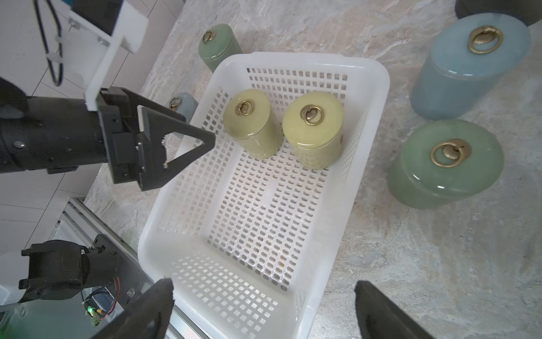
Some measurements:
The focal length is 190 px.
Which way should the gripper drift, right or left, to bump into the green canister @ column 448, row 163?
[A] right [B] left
A

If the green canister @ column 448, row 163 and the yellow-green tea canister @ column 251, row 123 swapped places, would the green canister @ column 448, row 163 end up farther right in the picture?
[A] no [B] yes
A

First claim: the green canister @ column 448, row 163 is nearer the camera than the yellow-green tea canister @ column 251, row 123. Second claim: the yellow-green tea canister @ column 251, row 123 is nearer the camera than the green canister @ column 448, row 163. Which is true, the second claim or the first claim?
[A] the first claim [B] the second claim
A

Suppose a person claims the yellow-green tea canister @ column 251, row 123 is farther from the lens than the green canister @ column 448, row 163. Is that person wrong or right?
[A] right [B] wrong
A

